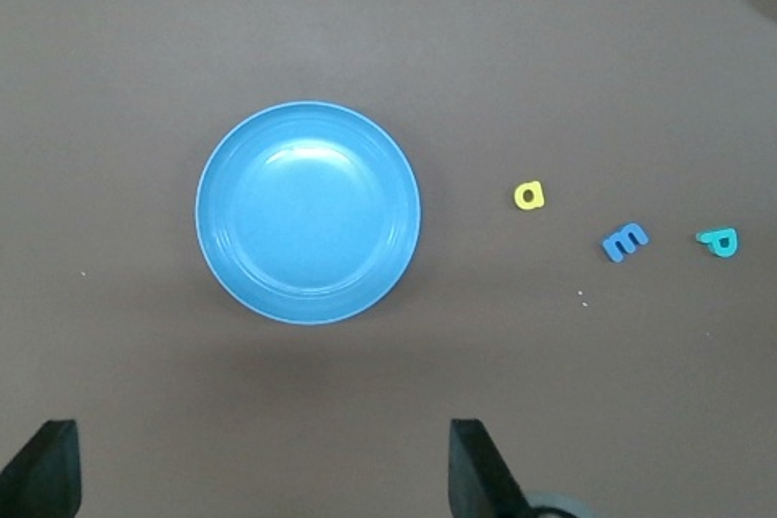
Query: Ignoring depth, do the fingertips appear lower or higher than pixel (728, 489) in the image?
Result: higher
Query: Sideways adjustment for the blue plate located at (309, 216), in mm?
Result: right: 13 millimeters
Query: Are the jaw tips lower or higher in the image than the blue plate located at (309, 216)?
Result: lower
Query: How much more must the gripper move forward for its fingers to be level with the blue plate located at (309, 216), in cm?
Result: 40.8 centimeters
